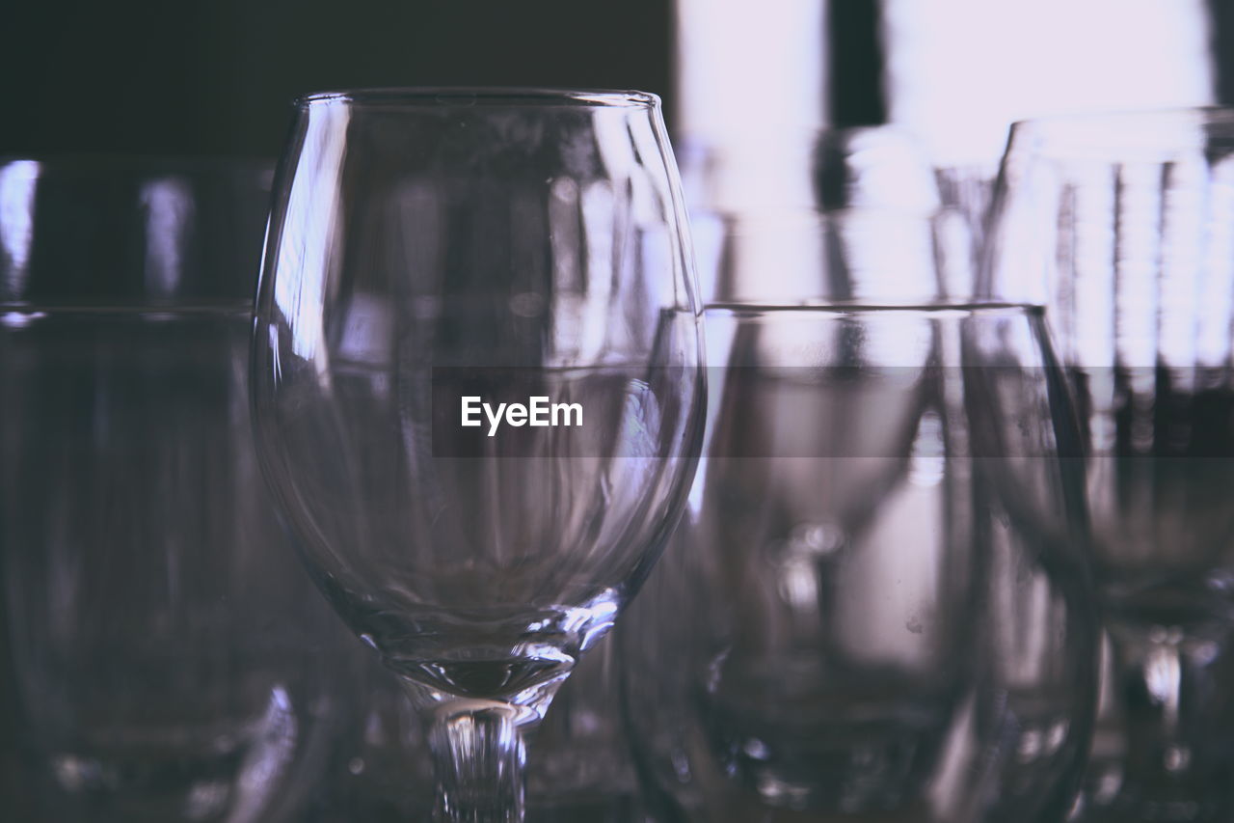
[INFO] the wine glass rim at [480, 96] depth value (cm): 39
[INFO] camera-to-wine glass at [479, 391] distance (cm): 40
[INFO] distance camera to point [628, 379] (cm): 40
